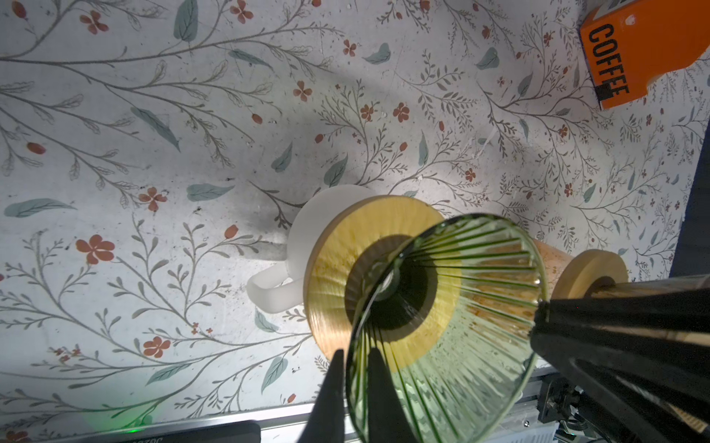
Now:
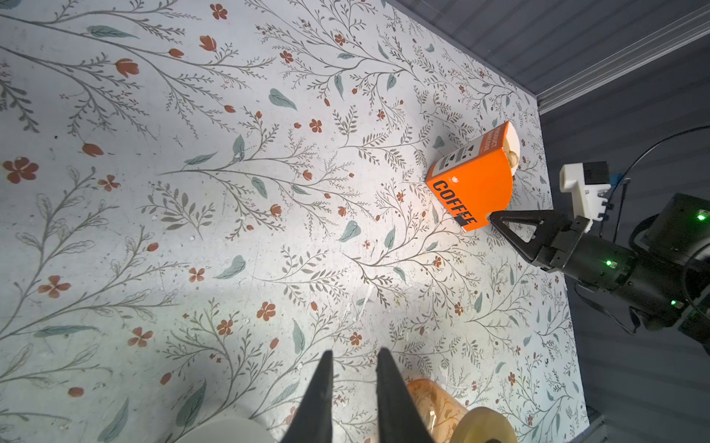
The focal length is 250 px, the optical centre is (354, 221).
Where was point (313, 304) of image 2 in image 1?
[441, 123]
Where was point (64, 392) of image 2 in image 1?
[249, 115]
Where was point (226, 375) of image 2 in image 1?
[363, 158]
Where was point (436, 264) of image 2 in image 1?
[561, 133]
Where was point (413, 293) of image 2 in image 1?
[531, 154]
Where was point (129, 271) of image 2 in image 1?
[297, 20]
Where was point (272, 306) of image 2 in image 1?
[406, 109]
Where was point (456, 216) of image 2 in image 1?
[600, 85]
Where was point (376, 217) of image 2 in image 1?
[517, 54]
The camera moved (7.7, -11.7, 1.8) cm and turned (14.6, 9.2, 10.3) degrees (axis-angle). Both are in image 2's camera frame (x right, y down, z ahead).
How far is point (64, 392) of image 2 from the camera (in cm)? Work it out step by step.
Match in image 1: (249, 115)
Lens distortion: small, but non-square pixels can throw off triangulation
Depth by eye ~ 16.7 cm
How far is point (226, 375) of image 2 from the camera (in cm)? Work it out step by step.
Match in image 1: (363, 158)
Lens distortion: small, but non-square pixels can throw off triangulation
Depth by eye ~ 21.5 cm
